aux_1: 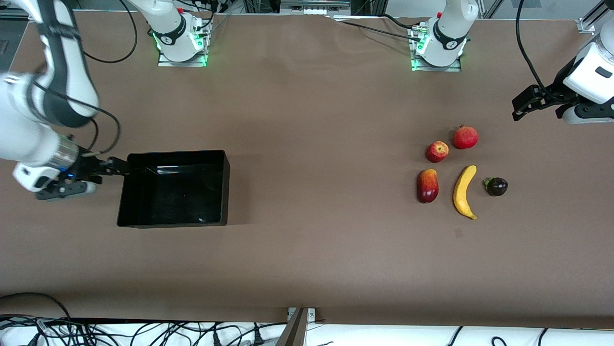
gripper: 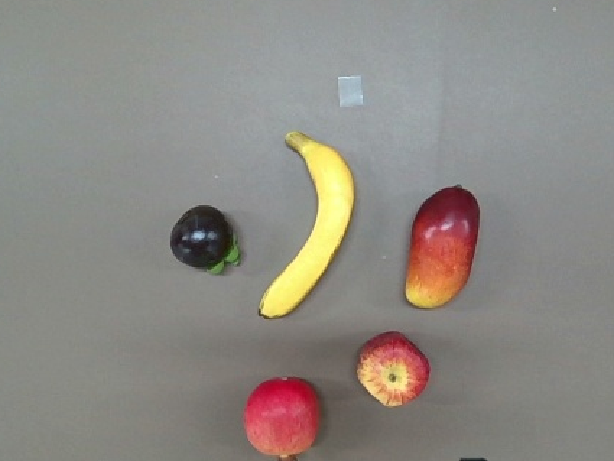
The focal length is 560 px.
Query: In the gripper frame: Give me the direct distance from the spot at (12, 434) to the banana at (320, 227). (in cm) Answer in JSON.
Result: {"value_cm": 42.5}
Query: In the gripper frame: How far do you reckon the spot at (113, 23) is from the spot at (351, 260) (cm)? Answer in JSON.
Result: {"value_cm": 34.4}
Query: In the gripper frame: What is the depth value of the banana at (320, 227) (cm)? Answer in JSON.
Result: {"value_cm": 54.4}
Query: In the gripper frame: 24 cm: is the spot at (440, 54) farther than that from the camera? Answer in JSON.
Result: {"value": true}
